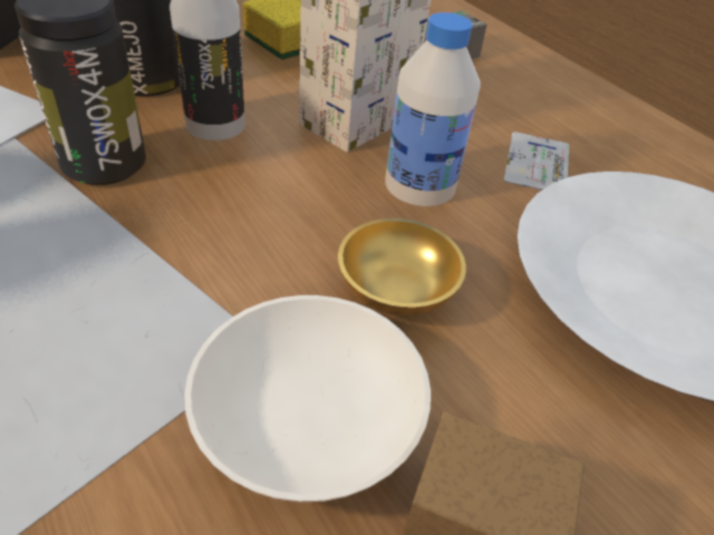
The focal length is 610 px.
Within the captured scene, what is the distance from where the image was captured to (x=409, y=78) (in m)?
0.434

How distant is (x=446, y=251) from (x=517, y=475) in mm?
183

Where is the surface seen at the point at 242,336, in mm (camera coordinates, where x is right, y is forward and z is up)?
(-66, 355, -40)

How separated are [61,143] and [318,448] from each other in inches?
11.61

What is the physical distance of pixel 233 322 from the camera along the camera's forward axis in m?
0.350

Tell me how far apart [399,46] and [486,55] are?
0.761ft

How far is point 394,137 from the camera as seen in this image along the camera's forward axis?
1.549 ft

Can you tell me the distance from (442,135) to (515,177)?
114 mm

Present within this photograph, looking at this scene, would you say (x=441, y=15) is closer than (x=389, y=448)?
No

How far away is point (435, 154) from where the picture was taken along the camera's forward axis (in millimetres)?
458

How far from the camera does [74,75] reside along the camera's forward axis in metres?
0.410

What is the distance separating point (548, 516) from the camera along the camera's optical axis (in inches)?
10.32

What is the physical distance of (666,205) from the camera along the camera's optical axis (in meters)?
0.497

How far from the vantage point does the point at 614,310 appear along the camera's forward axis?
16.48 inches

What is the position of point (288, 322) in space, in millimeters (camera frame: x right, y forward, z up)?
(-41, 368, -33)

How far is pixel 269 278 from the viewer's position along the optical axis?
421mm

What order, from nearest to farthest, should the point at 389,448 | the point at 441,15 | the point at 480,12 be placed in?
1. the point at 389,448
2. the point at 441,15
3. the point at 480,12

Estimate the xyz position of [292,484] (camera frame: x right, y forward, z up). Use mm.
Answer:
(-32, 303, -107)

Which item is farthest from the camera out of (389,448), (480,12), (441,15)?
(480,12)

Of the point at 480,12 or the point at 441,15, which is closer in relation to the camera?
the point at 441,15

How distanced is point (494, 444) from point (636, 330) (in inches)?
6.96

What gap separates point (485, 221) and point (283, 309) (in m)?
0.198
